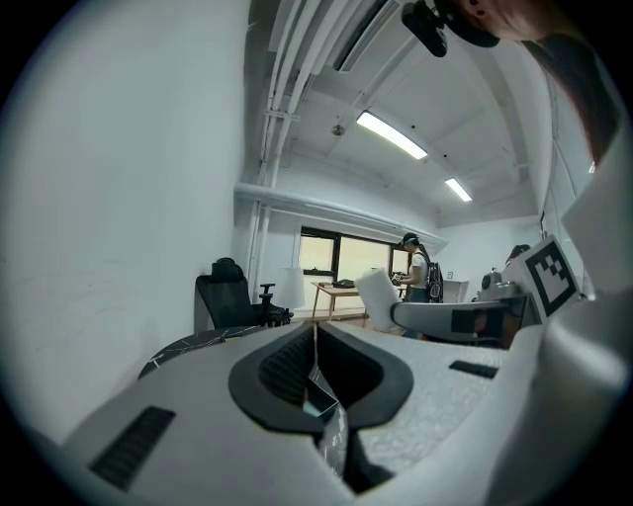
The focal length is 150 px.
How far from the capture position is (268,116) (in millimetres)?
1334

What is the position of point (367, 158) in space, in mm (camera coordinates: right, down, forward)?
(1124, -2001, 2854)

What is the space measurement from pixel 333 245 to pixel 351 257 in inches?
21.88

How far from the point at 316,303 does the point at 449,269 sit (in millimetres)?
4509

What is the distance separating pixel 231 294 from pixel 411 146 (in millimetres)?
3008

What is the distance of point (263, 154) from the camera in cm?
206.5

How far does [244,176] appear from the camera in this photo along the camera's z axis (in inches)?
85.92

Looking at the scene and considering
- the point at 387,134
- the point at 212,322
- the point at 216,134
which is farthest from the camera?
the point at 387,134

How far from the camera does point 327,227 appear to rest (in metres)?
3.207

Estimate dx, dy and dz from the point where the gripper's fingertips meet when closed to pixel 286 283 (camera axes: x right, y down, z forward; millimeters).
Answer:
(-136, 89, 521)

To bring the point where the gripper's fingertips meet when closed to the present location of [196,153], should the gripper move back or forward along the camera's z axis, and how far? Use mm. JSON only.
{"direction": "forward", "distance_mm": 561}

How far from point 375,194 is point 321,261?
204.9 centimetres

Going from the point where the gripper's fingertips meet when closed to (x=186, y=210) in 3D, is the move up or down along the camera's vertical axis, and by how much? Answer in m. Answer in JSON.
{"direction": "up", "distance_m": 0.304}

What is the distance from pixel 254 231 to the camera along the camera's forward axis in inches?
89.49

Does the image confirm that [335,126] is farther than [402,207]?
No

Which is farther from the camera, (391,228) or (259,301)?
(391,228)

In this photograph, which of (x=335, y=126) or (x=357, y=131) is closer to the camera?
(x=335, y=126)

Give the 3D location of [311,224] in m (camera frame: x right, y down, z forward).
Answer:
(-0.097, -0.525, 3.025)

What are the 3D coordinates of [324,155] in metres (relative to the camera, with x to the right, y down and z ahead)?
(0.194, -2.008, 2.844)

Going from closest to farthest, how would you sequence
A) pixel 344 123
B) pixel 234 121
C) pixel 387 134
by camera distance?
pixel 234 121 < pixel 387 134 < pixel 344 123

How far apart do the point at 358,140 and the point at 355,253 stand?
8.052 feet

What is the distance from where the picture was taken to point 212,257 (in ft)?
4.589

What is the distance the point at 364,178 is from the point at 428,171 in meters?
1.620

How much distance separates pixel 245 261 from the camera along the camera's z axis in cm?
230.1

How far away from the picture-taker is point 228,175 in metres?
1.478

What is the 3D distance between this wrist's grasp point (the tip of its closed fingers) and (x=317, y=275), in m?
3.080

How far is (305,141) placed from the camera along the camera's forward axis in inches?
100.39
